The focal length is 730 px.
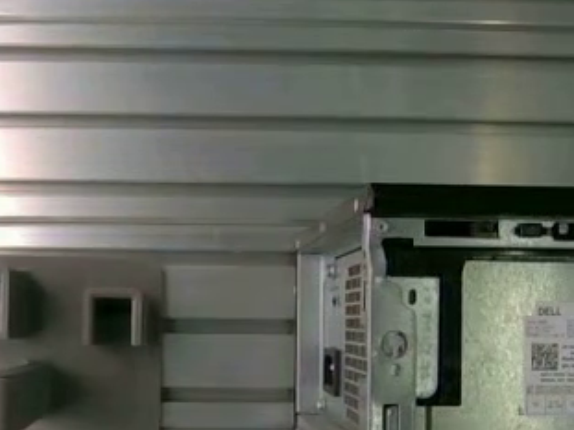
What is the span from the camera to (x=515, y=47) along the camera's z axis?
1.549 ft

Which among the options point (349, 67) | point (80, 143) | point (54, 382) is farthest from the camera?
point (349, 67)

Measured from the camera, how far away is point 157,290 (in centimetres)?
41.6

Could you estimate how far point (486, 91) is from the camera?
466 millimetres

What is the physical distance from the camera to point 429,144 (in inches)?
17.95

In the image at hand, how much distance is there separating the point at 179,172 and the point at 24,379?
15.6cm

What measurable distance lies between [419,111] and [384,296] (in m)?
0.220

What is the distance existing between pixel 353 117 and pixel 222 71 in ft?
0.269

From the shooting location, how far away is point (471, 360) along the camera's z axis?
0.276 metres

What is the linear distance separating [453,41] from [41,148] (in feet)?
0.827

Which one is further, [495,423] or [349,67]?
[349,67]

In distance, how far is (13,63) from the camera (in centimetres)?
42.9

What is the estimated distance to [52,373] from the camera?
1.303 feet

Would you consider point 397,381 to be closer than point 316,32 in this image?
Yes

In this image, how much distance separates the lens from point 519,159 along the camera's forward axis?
0.462m

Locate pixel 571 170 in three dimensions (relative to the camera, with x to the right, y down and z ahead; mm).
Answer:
(167, -24, 466)

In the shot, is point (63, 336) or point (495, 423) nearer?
point (495, 423)

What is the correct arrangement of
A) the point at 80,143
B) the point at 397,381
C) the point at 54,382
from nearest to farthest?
the point at 397,381 < the point at 54,382 < the point at 80,143

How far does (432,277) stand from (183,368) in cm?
19.6

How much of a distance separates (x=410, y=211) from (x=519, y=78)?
0.771 ft

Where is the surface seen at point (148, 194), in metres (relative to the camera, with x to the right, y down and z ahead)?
(-0.081, -0.012, 0.428)

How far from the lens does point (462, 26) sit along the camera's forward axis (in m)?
0.469

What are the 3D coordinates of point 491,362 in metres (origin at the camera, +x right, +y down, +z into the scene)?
(0.075, 0.055, 0.277)
